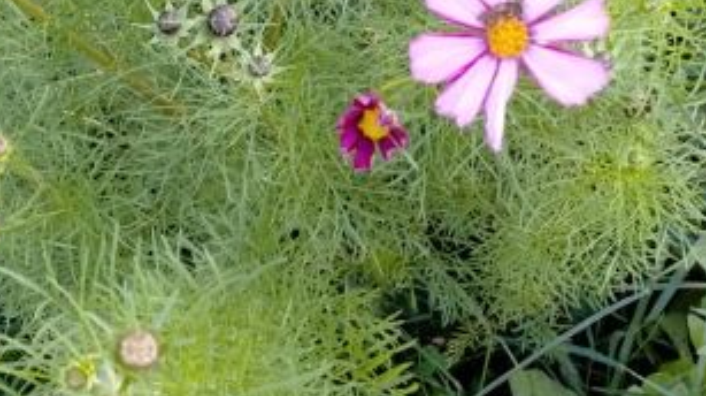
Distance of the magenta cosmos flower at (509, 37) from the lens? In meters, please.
roughly 0.865 metres

